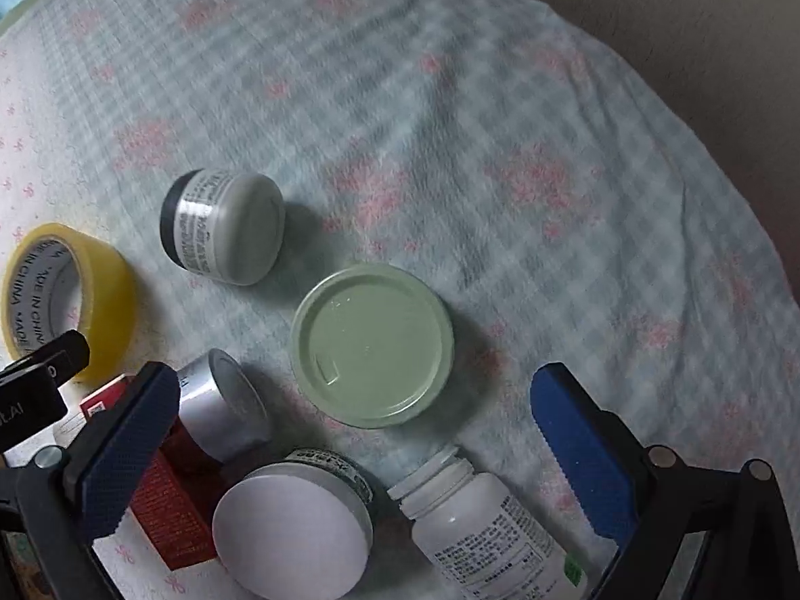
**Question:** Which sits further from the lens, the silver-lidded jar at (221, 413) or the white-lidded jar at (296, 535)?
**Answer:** the silver-lidded jar

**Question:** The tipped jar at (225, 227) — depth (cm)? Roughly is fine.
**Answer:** 18 centimetres

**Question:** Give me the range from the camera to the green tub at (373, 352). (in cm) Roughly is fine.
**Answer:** 17 centimetres

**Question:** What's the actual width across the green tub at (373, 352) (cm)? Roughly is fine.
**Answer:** 7 centimetres

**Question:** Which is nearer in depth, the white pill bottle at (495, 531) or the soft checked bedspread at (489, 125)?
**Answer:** the white pill bottle

